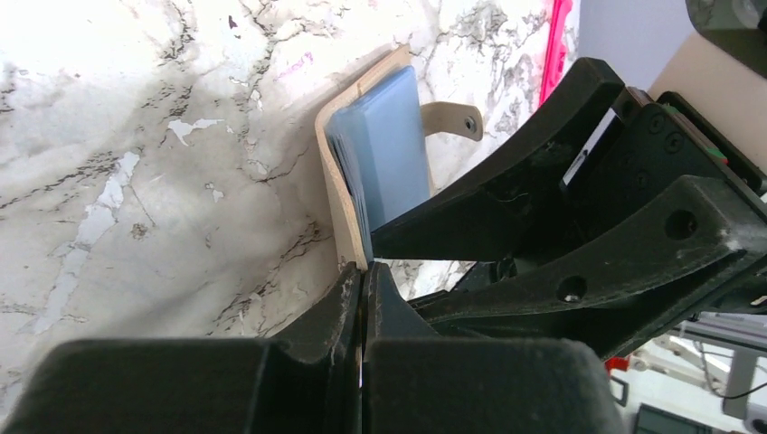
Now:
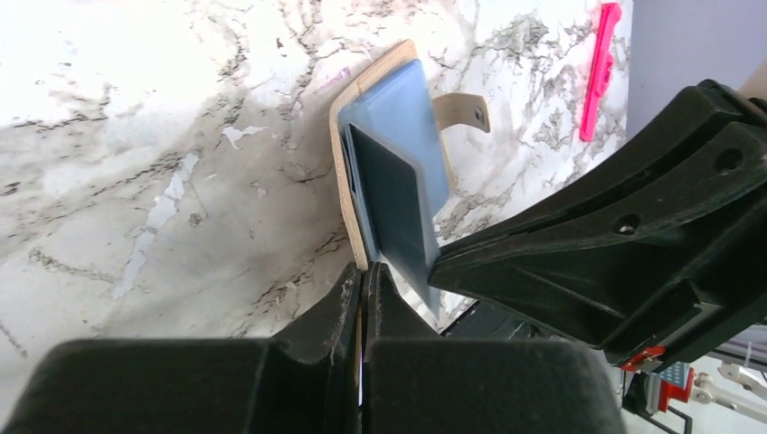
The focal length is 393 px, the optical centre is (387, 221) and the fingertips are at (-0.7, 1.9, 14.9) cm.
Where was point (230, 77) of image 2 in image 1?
[174, 60]
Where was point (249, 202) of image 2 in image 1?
[203, 207]
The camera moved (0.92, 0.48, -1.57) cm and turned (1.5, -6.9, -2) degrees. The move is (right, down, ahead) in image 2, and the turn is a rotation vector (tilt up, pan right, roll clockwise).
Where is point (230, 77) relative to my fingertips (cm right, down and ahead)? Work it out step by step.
In image 1: (174, 60)
Lens distortion: small
With the camera's turn undone = (174, 60) rotated by (-1.5, 6.9, 2) degrees = (239, 74)
Parallax in x = 239 - 230 = 9 px, too small to triangulate
Depth ≈ 15.9 cm
Right of the camera = (x - centre x) × depth / focal length = (230 - 387) × 15.9 / 393 = -6.4 cm
Down from the camera = (y - centre y) × depth / focal length = (77 - 221) × 15.9 / 393 = -5.8 cm
Offset = (right, down, depth) - fingertips = (-6.4, -5.8, 15.9) - (-0.7, 1.9, 14.9) = (-5.7, -7.7, 1.0) cm
Between the fingers? no
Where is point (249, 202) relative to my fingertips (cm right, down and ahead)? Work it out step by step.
In image 1: (203, 207)
Lens distortion: small
With the camera's turn undone = (203, 207) rotated by (-1.5, 6.9, 2) degrees = (258, 212)
Parallax in y = 212 - 202 = 10 px
Pixels from centre = 212 - 221 = -9 px
Depth = (focal length × move down - pixels from centre × move ahead) / parallax = (393 × 0.48 - (-9) × (-1.57)) / 10 = (188.64 - 14.13) / 10 = 174.51 / 10 = 17.5 cm
Right of the camera = (x - centre x) × depth / focal length = (249 - 387) × 17.5 / 393 = -6.1 cm
Down from the camera = (y - centre y) × depth / focal length = (202 - 221) × 17.5 / 393 = -0.8 cm
Offset = (right, down, depth) - fingertips = (-6.1, -0.8, 17.5) - (-0.7, 1.9, 14.9) = (-5.4, -2.7, 2.6) cm
Between the fingers? no
